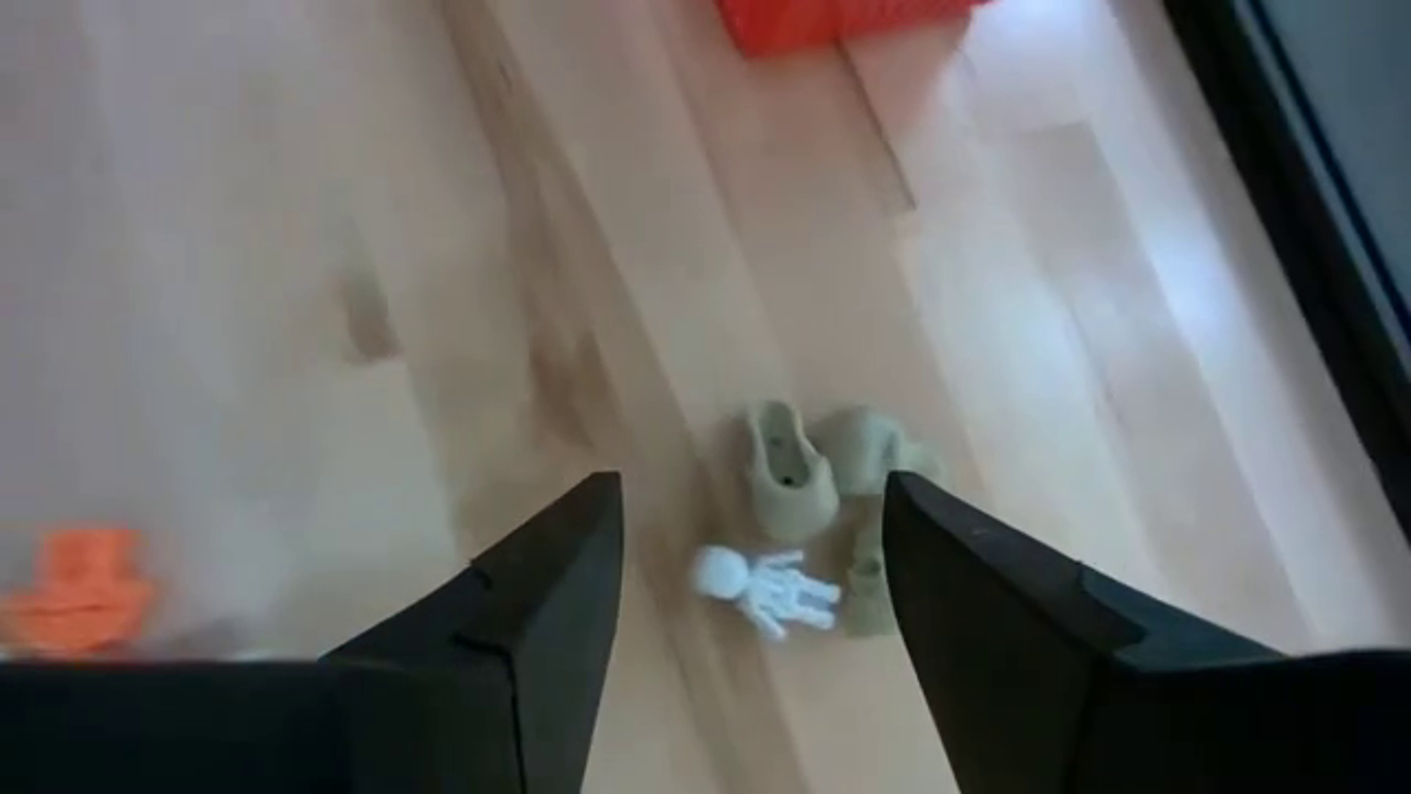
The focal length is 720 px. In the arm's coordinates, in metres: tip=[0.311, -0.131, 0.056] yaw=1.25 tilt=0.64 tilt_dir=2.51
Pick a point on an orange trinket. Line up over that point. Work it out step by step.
Orange trinket: at (82, 578)
Spot straight below the gripper: (685, 539)
Error right in the image: about -0.119 m
Error up in the image: about -0.009 m
Image right, in the arm's axes = (cos(yaw), sin(yaw)) = (cos(1.25), sin(1.25)) = (0.315, 0.949)
Image up, in the arm's axes = (-sin(yaw), cos(yaw)) = (-0.949, 0.315)
Move = error right * image right + error up * image up = -0.119 * (0.315, 0.949) + (-0.009) * (-0.949, 0.315) = (-0.029, -0.116) m
Target = tip + move = (0.311, -0.131) + (-0.029, -0.116) = (0.282, -0.247) m
Distance to move = sqrt((-0.029)^2 + (-0.116)^2) = 0.120 m
Lined up before the move (within 0.02 m)? 0.120 >= 0.02, so no
